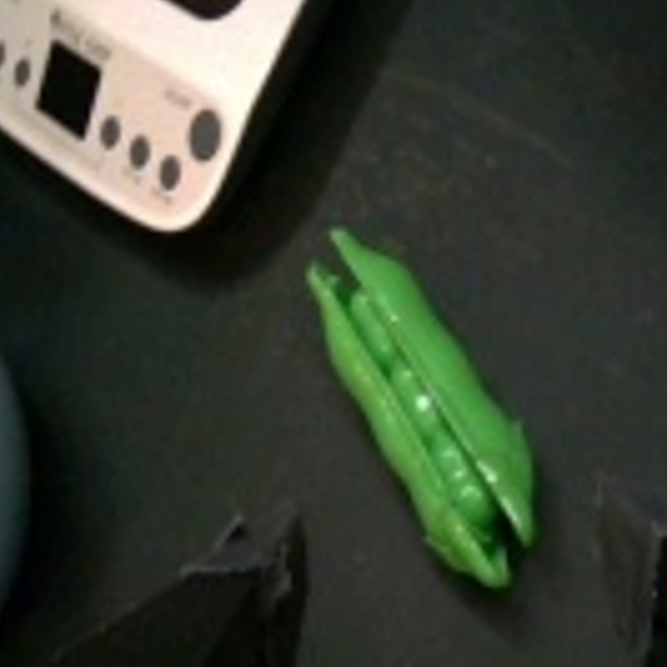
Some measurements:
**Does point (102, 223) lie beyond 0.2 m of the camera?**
yep

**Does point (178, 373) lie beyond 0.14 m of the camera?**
yep

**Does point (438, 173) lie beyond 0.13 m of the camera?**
yep

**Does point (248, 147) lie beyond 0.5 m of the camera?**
nope

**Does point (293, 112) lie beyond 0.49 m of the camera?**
nope

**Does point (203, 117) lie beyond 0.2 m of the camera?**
yep

